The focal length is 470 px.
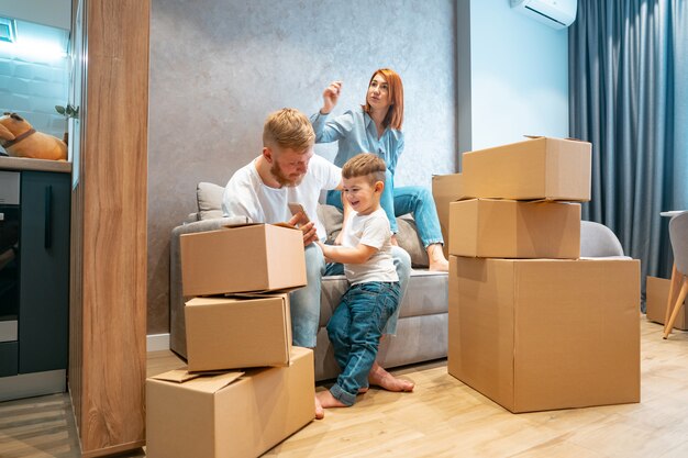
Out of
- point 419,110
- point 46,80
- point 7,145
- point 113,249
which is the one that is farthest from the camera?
point 419,110

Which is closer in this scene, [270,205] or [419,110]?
[270,205]

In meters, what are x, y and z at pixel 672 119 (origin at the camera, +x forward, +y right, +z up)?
(3.26, 2.28, 0.76)

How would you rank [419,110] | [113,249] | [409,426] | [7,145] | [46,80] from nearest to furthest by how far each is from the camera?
1. [113,249]
2. [409,426]
3. [7,145]
4. [46,80]
5. [419,110]

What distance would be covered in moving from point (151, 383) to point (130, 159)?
1.68 feet

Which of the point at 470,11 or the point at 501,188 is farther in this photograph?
the point at 470,11

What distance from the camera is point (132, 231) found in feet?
3.58

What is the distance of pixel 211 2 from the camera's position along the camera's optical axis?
2.31 meters

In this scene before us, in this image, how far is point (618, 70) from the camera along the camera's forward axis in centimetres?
353

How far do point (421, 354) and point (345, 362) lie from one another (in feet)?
1.52

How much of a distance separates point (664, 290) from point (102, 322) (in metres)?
2.98

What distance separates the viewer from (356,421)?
133cm

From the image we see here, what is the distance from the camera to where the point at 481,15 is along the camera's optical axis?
3.35 m

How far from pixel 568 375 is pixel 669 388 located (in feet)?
1.68

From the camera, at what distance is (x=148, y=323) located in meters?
2.16

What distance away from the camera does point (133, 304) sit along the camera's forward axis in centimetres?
109

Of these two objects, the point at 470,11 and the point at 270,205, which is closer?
the point at 270,205

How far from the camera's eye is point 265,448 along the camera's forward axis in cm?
110

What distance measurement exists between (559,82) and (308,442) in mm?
3684

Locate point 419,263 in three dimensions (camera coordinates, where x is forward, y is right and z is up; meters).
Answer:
(2.33, 0.37, -0.17)

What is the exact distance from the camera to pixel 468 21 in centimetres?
327

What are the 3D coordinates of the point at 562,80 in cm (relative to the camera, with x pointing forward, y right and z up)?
(386, 180, 122)

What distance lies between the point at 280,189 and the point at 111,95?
1.91ft
